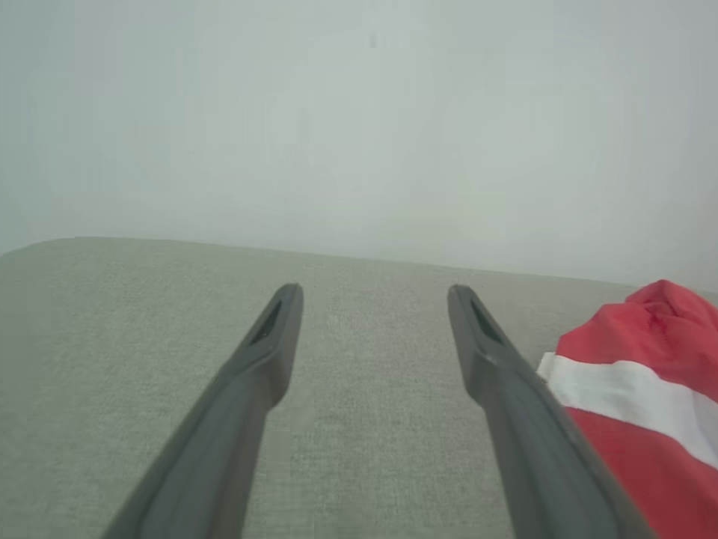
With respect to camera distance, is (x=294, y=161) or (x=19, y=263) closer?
(x=19, y=263)

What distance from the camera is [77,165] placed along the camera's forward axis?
539mm

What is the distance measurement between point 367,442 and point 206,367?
0.404 ft

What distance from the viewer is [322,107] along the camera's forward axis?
0.532 m

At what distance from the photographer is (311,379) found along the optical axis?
250 mm

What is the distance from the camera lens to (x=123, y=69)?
49.2cm

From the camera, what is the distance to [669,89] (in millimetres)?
553

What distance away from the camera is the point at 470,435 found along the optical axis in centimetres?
22.7

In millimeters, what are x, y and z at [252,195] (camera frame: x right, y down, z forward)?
(-168, -117, 578)

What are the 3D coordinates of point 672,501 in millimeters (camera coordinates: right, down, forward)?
(158, 117, 167)

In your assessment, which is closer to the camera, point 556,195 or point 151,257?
point 151,257

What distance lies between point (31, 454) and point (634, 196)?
833 mm

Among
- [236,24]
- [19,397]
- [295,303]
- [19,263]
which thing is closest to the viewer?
[295,303]

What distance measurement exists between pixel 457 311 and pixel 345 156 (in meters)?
0.502

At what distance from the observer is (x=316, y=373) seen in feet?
0.838

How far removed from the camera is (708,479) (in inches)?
6.40

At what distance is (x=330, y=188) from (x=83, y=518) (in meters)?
0.497

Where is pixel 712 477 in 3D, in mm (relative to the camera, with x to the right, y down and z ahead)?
(177, 103, 164)

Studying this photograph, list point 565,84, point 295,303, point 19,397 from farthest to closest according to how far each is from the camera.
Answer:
point 565,84
point 19,397
point 295,303

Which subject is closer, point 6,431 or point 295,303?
point 295,303

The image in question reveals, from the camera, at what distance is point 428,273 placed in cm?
43.1

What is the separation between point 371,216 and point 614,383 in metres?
0.448

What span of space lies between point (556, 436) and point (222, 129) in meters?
0.577
